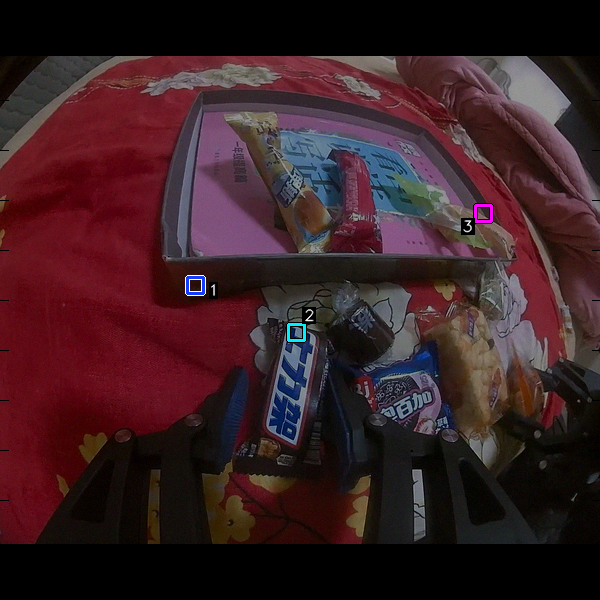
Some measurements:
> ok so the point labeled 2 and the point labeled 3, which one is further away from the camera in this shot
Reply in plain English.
The point labeled 3 is further away.
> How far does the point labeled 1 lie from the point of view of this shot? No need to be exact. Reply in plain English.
Close to 111 mm.
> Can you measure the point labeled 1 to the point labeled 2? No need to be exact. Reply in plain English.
54 mm
